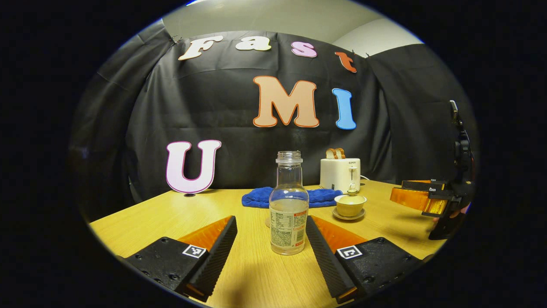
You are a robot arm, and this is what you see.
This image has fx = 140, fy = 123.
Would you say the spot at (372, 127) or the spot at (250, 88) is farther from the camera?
the spot at (372, 127)
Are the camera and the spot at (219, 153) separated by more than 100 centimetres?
no
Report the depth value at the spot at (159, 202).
37.6 centimetres
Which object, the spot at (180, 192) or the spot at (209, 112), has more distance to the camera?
the spot at (209, 112)
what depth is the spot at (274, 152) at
67.8 centimetres
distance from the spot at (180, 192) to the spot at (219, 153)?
30.3 centimetres
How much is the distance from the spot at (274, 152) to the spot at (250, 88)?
40.8 centimetres
